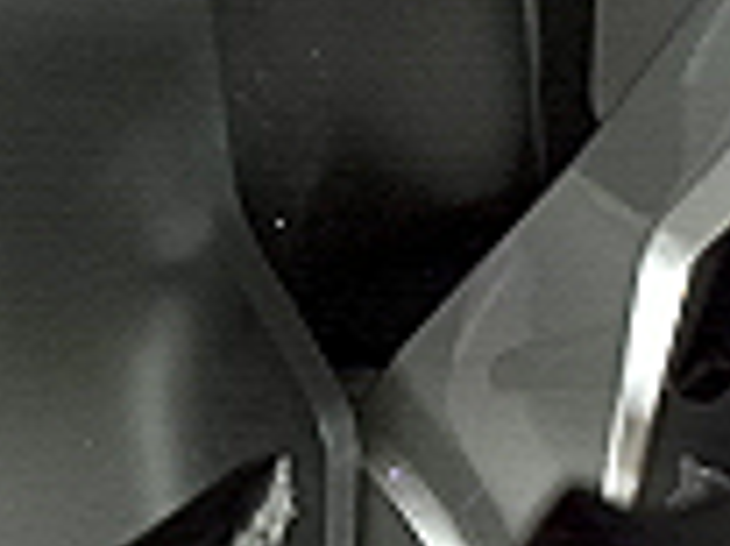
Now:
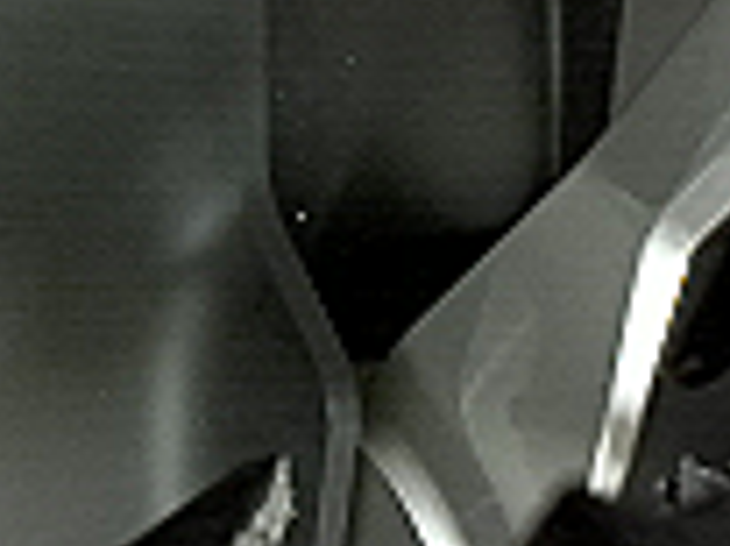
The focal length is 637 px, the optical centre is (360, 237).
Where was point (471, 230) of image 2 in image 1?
[456, 213]
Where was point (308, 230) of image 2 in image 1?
[286, 236]
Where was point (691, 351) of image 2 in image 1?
[698, 356]
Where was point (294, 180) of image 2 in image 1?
[265, 186]
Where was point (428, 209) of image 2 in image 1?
[410, 197]
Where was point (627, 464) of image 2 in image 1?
[639, 473]
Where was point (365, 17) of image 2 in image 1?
[326, 3]
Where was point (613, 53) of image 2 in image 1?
[591, 14]
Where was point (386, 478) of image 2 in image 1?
[385, 493]
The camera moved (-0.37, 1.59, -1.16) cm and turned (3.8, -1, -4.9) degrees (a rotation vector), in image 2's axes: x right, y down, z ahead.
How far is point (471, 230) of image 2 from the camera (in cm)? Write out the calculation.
Same point in image 1: (456, 213)
Lens distortion: small
With the camera's turn undone = (456, 213) rotated by (-3.8, 1, 4.9) degrees = (467, 264)
Shift in y = 264 − 230 = 34 px
Pixels from centre = 264 − 237 = 27 px
Depth = (focal length × move down − pixels from centre × move ahead) ÷ shift = (637 × 1.59 − 27 × (-1.16)) ÷ 34 = (1012.83 − (-31.32)) ÷ 34 = 1044.15 ÷ 34 = 30.7 cm
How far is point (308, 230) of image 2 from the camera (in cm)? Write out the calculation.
Same point in image 1: (286, 236)
Lens distortion: small
With the camera's turn undone = (286, 236) rotated by (-3.8, 1, 4.9) degrees = (296, 272)
Shift in y = 272 − 230 = 42 px
Pixels from centre = 272 − 237 = 35 px
Depth = (focal length × move down − pixels from centre × move ahead) ÷ shift = (637 × 1.59 − 35 × (-1.16)) ÷ 42 = (1012.83 − (-40.6)) ÷ 42 = 1053.43 ÷ 42 = 25.1 cm
